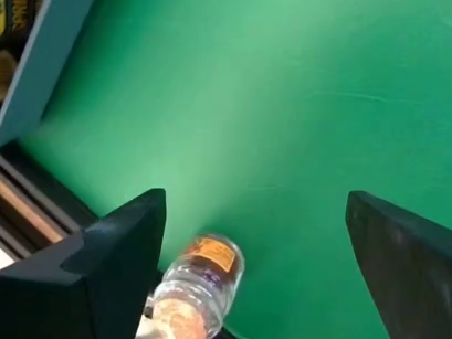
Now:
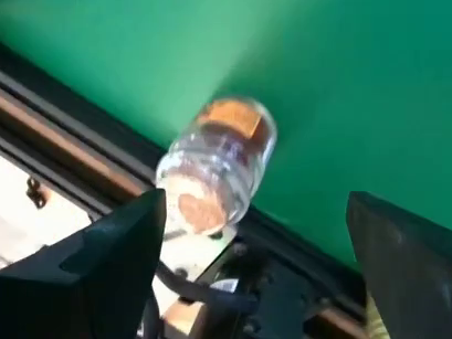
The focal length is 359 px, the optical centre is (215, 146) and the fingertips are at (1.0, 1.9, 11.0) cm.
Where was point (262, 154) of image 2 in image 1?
[234, 283]
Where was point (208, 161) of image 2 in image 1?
[195, 289]
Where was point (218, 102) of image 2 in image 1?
[204, 240]
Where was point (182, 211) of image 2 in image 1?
[172, 327]
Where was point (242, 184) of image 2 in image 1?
[218, 308]
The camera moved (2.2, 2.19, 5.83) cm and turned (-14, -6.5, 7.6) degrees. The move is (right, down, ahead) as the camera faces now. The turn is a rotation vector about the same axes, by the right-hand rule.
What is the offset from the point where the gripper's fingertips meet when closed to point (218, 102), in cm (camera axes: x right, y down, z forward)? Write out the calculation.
Match in image 1: (204, 240)
Lens distortion: small
With the camera's turn undone = (204, 240) rotated by (14, 6.5, -7.6) degrees = (251, 149)
Disparity in y = 149 - 102 = 47 px
Pixels from centre = 149 - 146 = 3 px
Depth = (focal length * move down - pixels from centre * move ahead) / disparity = (359 * 2.19 - 3 * 5.83) / 47 = (786.21 - 17.49) / 47 = 768.72 / 47 = 16.4 cm
Right of the camera = (x - centre x) * depth / focal length = (218 - 215) * 16.4 / 359 = 0.1 cm
Down from the camera = (y - centre y) * depth / focal length = (102 - 146) * 16.4 / 359 = -2.0 cm
From the fingertips = (right, down, depth) - fingertips = (0.1, -2.0, 16.4) - (1.0, 1.9, 11.0) = (-0.9, -3.9, 5.4) cm
Would closing now pinch that exact spot? no
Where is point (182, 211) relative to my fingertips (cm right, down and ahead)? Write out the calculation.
Match in image 1: (172, 327)
Lens distortion: small
With the camera's turn undone = (172, 327) rotated by (14, 6.5, -7.6) degrees = (232, 228)
Disparity in x = 232 - 182 = 50 px
Pixels from centre = 232 - 215 = 17 px
Depth = (focal length * move right - pixels from centre * move ahead) / disparity = (359 * 2.2 - 17 * 5.83) / 50 = (789.8 - 99.11) / 50 = 690.69 / 50 = 13.8 cm
Right of the camera = (x - centre x) * depth / focal length = (182 - 215) * 13.8 / 359 = -1.3 cm
Down from the camera = (y - centre y) * depth / focal length = (211 - 146) * 13.8 / 359 = 2.5 cm
From the fingertips = (right, down, depth) - fingertips = (-1.3, 2.5, 13.8) - (1.0, 1.9, 11.0) = (-2.3, 0.6, 2.8) cm
Would closing now pinch that exact spot? no
